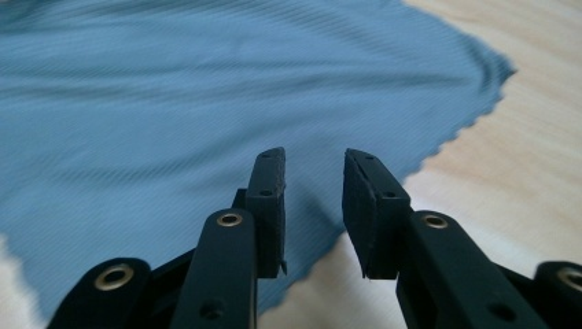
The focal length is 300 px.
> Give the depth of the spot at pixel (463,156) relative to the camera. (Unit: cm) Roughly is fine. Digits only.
14
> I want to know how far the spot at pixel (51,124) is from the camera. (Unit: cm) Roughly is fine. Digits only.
14
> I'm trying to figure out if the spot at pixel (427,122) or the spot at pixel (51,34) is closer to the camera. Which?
spot at pixel (427,122)
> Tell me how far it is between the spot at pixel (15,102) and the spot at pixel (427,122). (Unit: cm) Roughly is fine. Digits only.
20
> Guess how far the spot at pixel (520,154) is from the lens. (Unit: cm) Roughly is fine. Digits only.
14
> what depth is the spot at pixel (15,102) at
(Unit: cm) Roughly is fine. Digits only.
14
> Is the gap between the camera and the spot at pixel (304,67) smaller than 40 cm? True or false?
true
